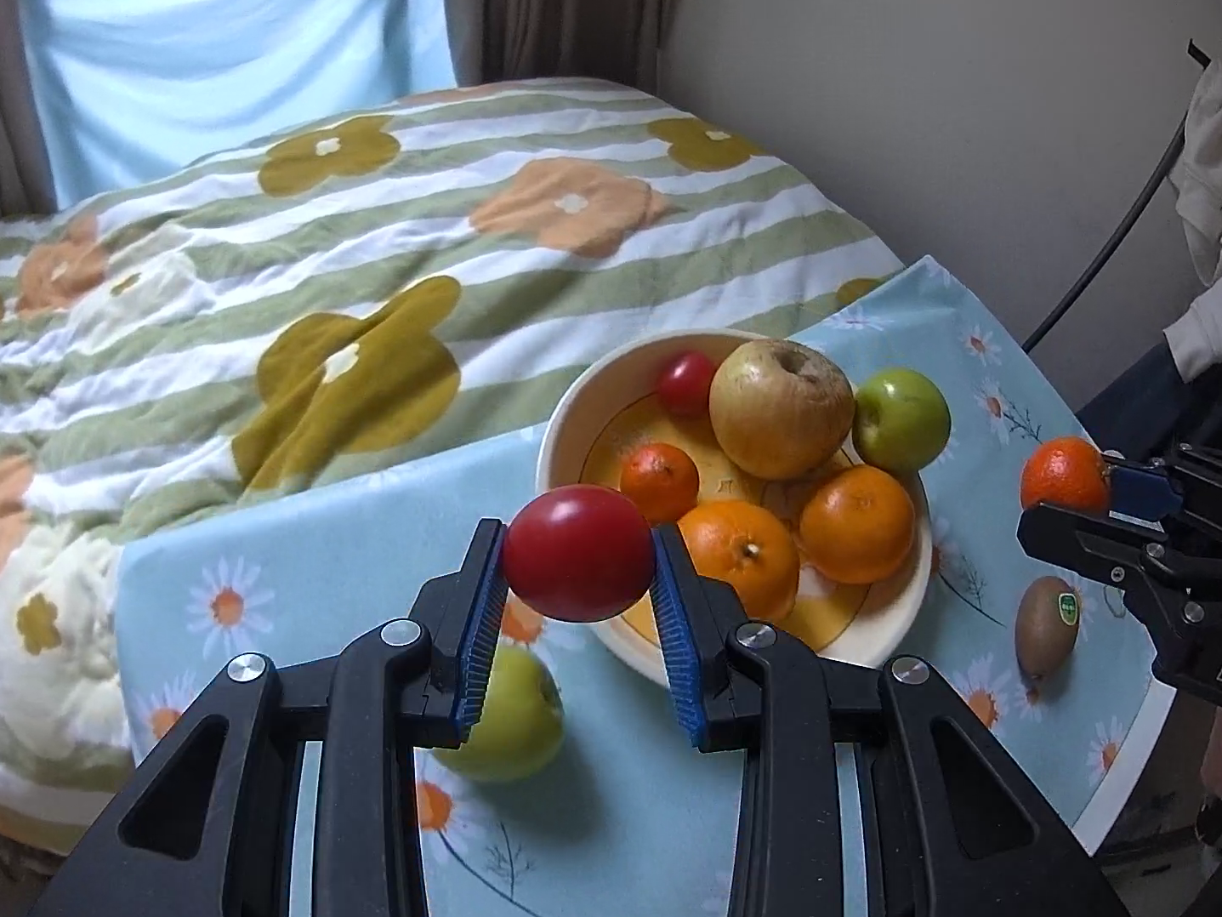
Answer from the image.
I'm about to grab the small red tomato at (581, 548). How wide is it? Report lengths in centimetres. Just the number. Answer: 3.2
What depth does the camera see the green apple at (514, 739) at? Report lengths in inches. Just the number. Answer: 5.8
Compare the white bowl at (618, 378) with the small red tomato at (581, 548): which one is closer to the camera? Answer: small red tomato
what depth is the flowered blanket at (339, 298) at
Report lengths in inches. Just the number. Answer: 23.2
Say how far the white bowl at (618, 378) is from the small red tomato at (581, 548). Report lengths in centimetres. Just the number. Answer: 17.5
